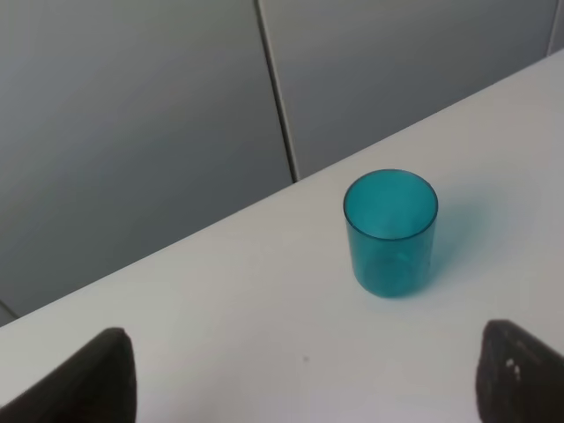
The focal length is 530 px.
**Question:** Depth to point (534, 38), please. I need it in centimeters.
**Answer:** The camera is 73.2 centimeters from point (534, 38).

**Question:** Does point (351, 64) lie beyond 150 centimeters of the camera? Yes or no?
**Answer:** No.

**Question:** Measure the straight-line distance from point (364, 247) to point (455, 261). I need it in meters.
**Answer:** Somewhere around 0.106 meters.

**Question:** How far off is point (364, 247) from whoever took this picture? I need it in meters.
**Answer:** Roughly 0.406 meters.

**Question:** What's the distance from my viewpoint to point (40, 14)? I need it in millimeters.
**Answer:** 467 millimeters or so.

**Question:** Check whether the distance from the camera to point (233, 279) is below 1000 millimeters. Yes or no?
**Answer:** Yes.

